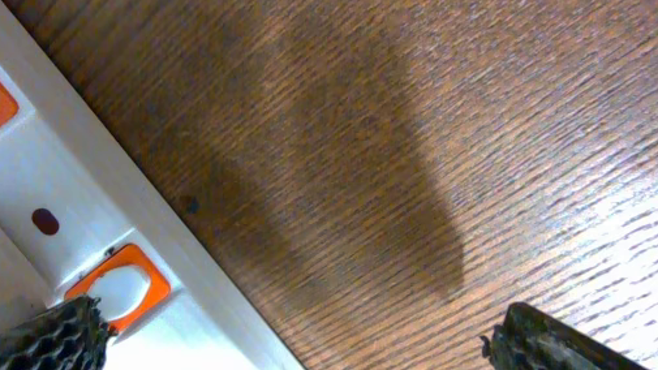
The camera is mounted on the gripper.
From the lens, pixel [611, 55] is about 9 centimeters away.
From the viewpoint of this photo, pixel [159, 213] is 11 centimeters away.
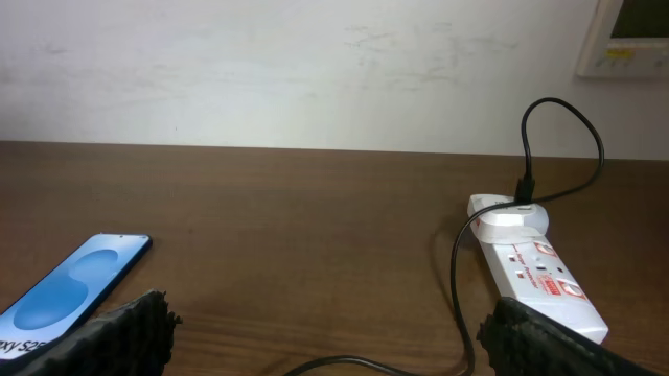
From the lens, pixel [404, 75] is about 56 centimeters away.
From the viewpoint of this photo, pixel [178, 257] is 37 centimeters away.
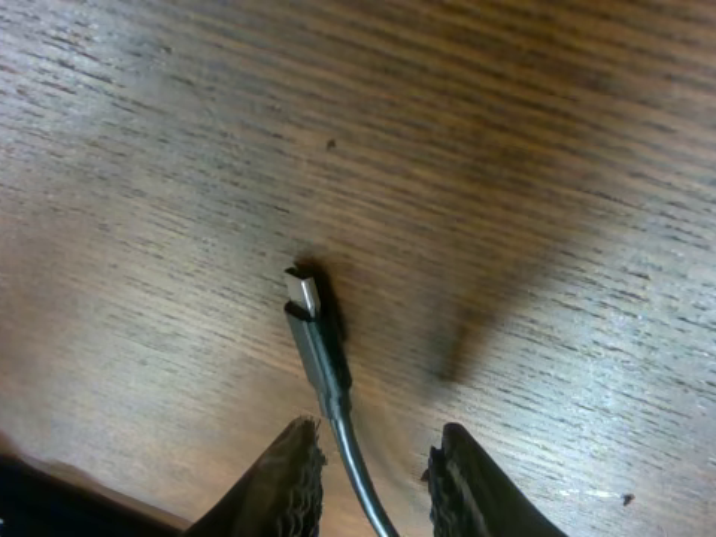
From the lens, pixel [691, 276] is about 7 centimeters away.
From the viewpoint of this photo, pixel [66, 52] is 8 centimeters away.
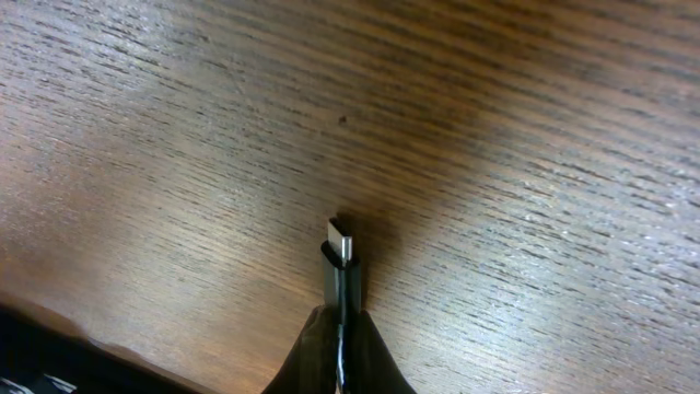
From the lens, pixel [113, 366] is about 21 centimeters away.
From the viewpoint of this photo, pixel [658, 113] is 5 centimeters away.
